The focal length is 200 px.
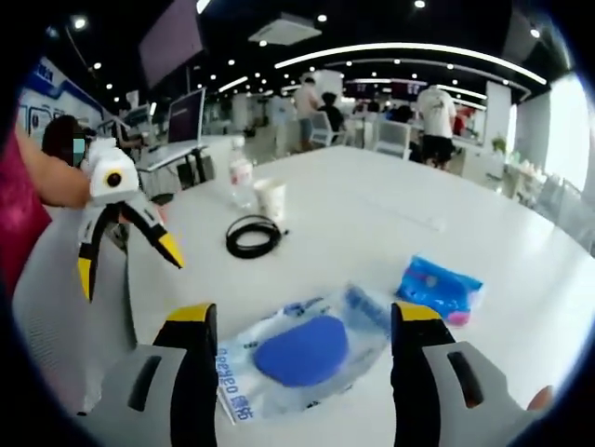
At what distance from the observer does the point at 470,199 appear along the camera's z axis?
505mm

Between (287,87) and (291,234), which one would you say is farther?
(287,87)

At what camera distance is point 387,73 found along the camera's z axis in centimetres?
376.0

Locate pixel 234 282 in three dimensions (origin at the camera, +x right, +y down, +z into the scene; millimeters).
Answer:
(-104, 98, 285)

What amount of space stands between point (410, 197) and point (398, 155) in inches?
77.97

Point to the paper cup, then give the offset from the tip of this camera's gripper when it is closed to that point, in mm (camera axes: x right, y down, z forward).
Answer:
[271,198], offset (-74, -98, 272)

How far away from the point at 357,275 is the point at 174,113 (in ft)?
3.439

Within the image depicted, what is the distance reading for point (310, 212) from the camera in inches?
18.24

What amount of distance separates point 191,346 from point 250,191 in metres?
0.454

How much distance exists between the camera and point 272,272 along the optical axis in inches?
11.96

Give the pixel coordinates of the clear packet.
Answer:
(302, 358)

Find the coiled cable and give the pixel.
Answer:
(253, 237)

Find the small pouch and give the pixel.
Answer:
[437,287]

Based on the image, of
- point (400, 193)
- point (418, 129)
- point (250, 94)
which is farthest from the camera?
point (250, 94)

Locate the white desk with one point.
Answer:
(390, 219)

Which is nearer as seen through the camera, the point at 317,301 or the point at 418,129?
the point at 317,301

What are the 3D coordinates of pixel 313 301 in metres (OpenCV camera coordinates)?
(0.016, 0.108, 0.245)

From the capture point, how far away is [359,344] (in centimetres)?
17.9

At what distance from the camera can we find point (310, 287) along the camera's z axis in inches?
10.85

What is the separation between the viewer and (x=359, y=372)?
5.79 inches

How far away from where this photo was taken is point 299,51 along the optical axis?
346.6 centimetres

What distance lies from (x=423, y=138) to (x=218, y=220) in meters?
2.572
